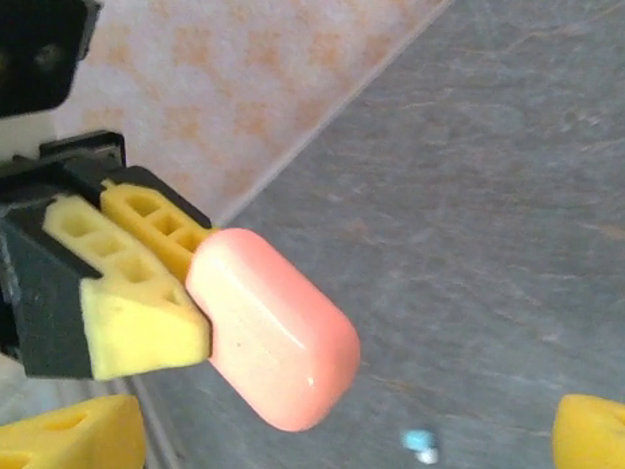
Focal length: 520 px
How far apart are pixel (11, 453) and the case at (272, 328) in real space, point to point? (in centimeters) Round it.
7 cm
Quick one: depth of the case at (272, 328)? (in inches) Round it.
6 in
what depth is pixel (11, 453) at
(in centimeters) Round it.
7 cm
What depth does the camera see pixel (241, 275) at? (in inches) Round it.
6 in
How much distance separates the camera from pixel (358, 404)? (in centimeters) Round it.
43 cm
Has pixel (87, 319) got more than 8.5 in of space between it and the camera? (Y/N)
N
